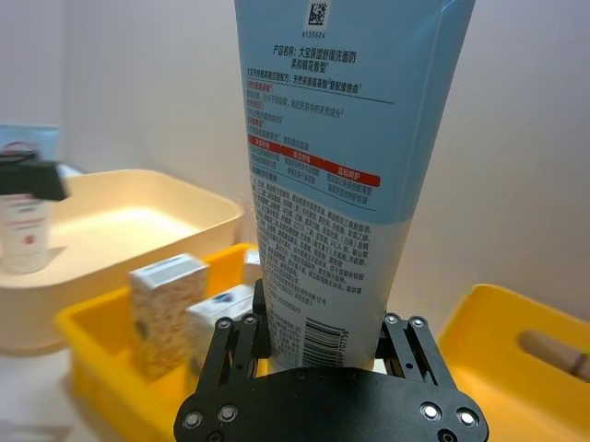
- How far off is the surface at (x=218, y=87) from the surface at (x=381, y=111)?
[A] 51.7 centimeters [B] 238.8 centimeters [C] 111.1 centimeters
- [A]
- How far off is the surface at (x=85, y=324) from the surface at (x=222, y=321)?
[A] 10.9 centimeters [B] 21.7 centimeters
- [B]
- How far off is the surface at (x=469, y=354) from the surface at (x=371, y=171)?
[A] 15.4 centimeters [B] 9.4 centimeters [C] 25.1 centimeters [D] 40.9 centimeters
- [D]
